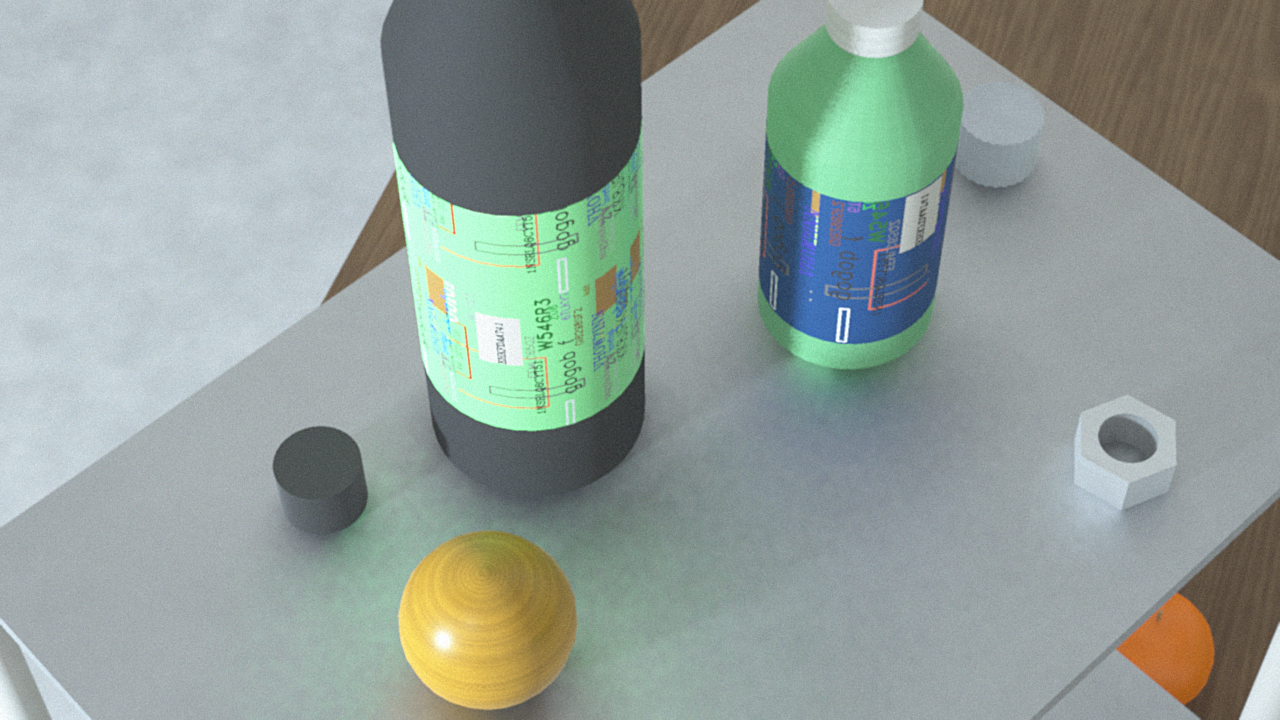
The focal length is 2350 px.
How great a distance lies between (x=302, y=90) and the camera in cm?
265.8

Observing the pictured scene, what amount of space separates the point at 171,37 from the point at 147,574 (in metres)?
2.000

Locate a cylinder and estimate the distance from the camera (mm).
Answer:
(320, 480), 791 mm

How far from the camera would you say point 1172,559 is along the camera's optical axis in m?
0.795

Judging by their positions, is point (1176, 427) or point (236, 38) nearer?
point (1176, 427)

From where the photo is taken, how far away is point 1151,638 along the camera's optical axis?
141.5 centimetres

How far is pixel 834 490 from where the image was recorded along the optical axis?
2.668 feet

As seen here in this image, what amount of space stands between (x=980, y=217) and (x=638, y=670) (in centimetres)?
23.2

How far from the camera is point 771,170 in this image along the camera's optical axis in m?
0.790

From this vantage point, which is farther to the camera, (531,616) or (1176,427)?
(1176,427)

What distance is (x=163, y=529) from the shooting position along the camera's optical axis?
806 mm

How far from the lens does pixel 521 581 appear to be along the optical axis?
72.9 cm

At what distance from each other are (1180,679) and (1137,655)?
0.030m

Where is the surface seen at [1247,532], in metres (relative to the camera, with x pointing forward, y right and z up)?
(1.543, 0.398, -0.113)

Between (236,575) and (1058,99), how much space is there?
111.1 centimetres

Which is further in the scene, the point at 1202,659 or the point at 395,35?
the point at 1202,659

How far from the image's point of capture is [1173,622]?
4.662 feet

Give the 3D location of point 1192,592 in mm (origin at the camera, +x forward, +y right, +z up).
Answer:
(1517, 356, -150)

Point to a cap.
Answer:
(999, 134)
